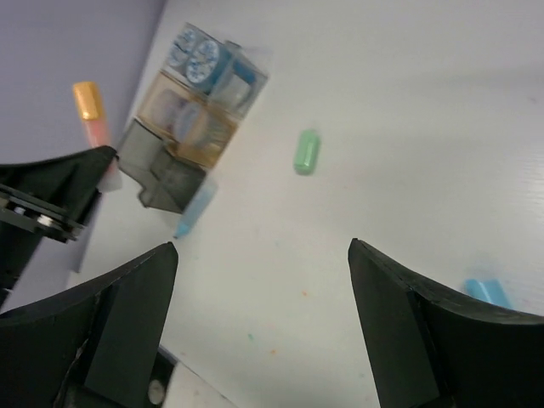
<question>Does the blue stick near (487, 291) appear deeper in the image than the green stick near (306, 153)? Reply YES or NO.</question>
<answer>NO</answer>
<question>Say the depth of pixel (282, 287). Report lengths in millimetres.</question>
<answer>359 mm</answer>
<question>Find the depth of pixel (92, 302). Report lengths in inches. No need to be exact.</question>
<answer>3 in</answer>
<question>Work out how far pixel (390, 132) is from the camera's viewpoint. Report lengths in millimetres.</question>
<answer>326 mm</answer>
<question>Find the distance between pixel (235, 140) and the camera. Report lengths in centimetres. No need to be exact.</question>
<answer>46 cm</answer>
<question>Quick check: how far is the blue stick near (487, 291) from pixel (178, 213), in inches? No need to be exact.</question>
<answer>15 in</answer>
